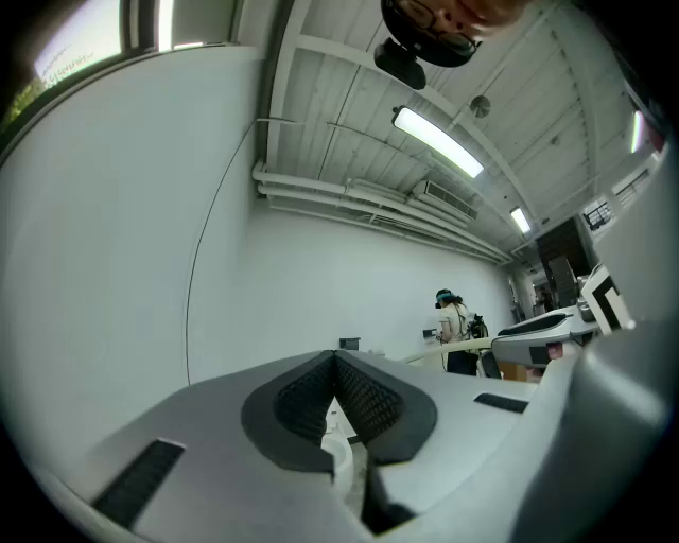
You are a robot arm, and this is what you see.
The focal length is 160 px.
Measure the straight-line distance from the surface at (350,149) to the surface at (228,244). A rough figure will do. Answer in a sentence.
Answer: It's about 1.5 meters.
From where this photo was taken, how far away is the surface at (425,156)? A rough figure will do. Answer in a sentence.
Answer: That's 1.5 meters.
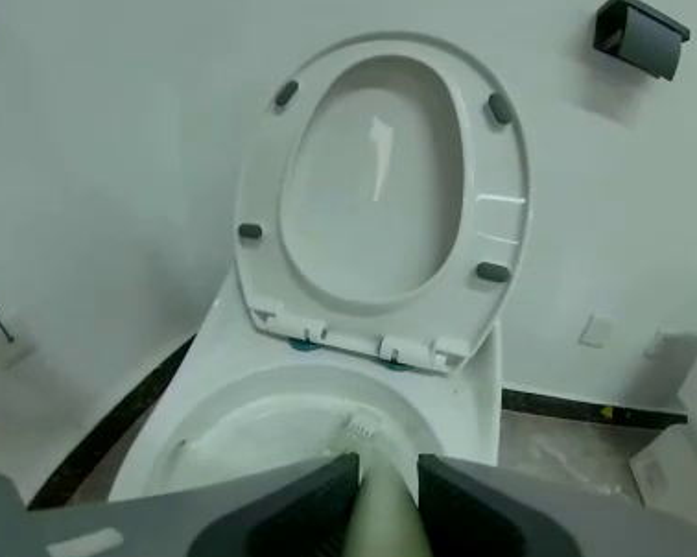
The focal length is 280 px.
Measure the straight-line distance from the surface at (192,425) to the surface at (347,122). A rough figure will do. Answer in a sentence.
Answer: It's about 0.4 meters.
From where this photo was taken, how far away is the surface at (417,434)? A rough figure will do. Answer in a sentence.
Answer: That's 0.3 meters.
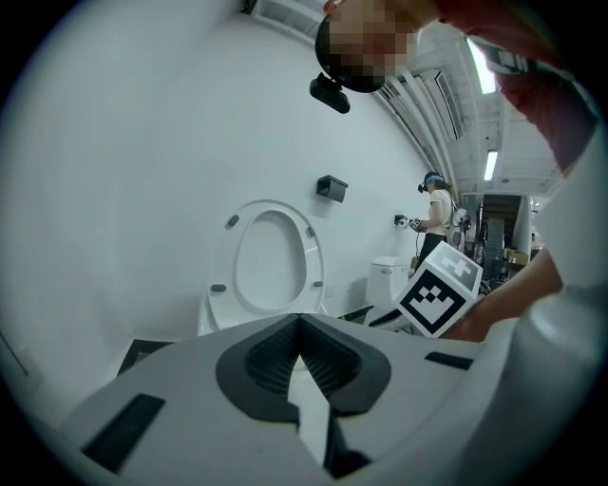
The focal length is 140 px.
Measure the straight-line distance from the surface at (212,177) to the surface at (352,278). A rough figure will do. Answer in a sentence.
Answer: It's about 1.2 meters.
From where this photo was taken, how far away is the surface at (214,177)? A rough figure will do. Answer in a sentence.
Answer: That's 0.6 meters.
